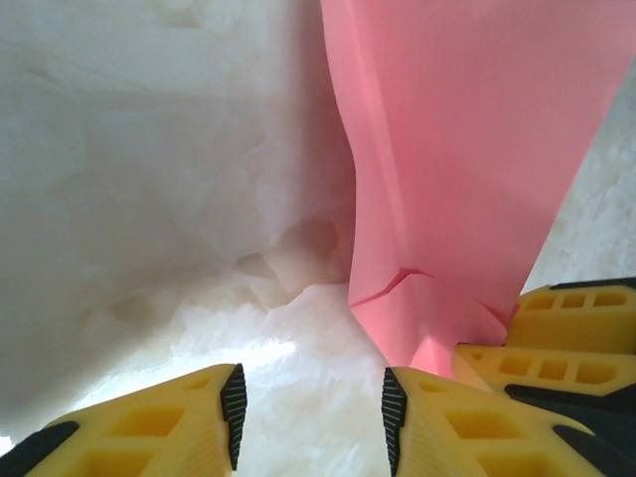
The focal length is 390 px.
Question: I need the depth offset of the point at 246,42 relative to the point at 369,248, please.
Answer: Roughly -0.040 metres

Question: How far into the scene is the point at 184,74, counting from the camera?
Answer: Roughly 0.103 metres

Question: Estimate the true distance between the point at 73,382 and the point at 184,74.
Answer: Roughly 0.084 metres

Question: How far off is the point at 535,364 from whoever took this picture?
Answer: Roughly 0.129 metres

